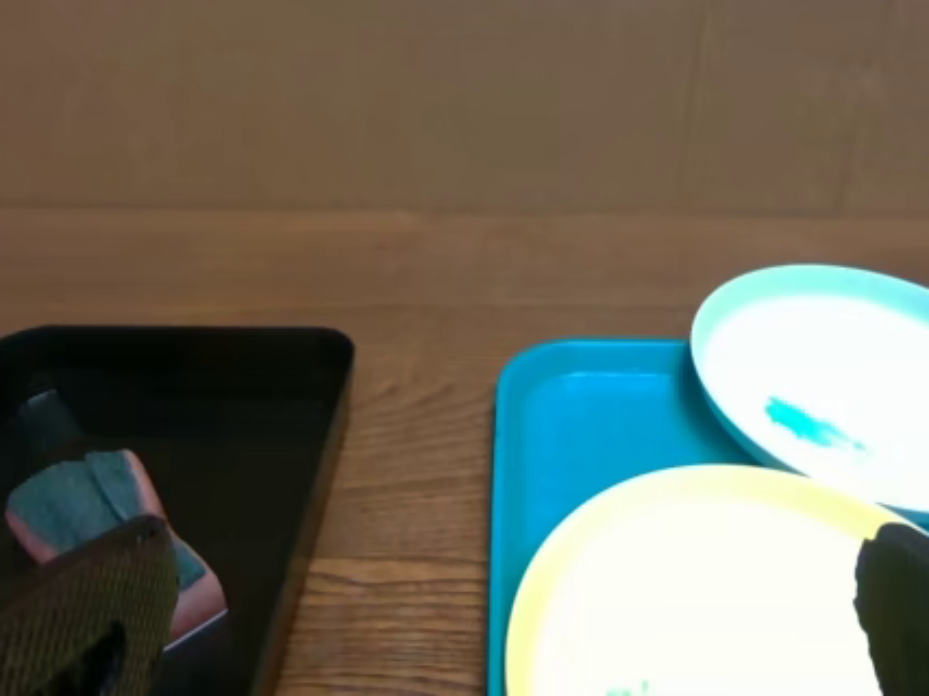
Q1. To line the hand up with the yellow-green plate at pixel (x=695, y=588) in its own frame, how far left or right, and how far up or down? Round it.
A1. right: 0.07 meters, then down: 0.15 meters

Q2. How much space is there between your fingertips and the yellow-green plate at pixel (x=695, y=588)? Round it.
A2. 0.22 meters

